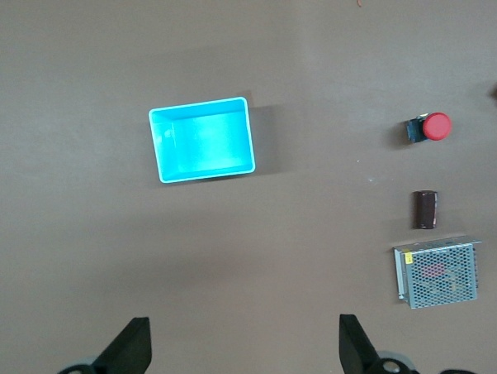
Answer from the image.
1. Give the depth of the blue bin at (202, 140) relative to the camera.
I'd estimate 53.5 cm.
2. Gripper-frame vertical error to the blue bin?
13.2 cm up in the tool frame.
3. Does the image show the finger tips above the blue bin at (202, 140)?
No.
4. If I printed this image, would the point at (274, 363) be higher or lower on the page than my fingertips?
The point at (274, 363) is lower in the image.
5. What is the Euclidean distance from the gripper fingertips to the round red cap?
Around 41.8 cm to the round red cap.
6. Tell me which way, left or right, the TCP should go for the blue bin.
Easy: left.
